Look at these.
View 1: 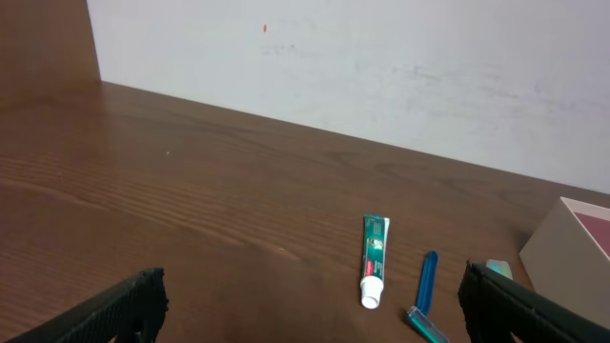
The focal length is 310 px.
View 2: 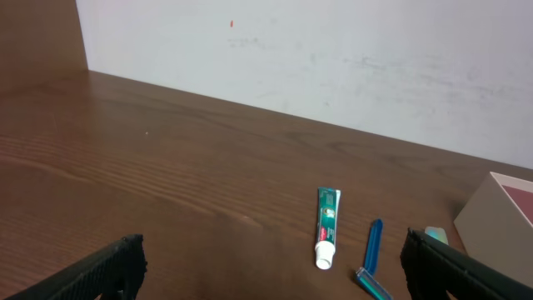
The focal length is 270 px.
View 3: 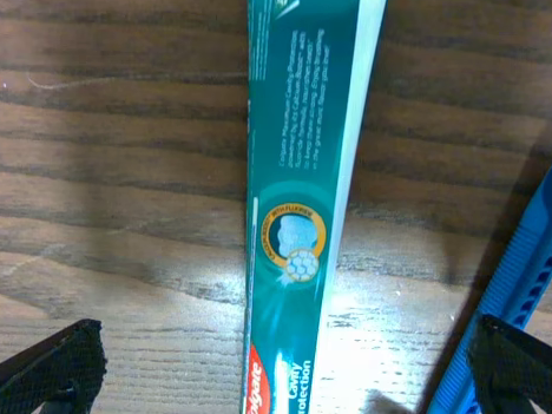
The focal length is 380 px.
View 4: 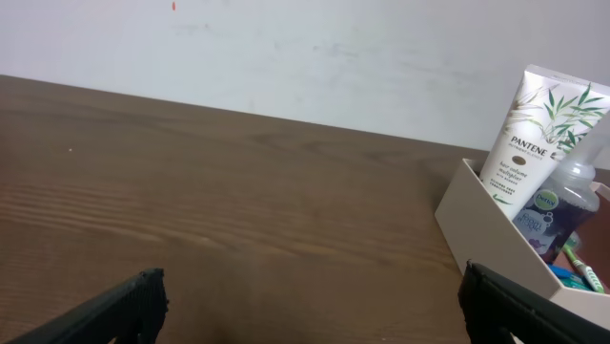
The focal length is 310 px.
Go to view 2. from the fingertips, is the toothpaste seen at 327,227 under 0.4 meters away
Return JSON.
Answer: {"result": true}
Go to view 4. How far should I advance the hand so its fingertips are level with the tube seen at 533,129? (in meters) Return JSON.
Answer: {"result_m": 0.215}
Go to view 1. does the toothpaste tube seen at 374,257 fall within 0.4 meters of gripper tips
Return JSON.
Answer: {"result": true}
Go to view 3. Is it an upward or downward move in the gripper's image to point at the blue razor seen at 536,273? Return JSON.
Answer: {"result": "up"}
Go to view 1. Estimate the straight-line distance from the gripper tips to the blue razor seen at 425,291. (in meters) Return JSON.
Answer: {"result_m": 0.261}
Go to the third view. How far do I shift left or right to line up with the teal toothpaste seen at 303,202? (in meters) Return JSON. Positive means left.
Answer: {"left_m": -0.006}
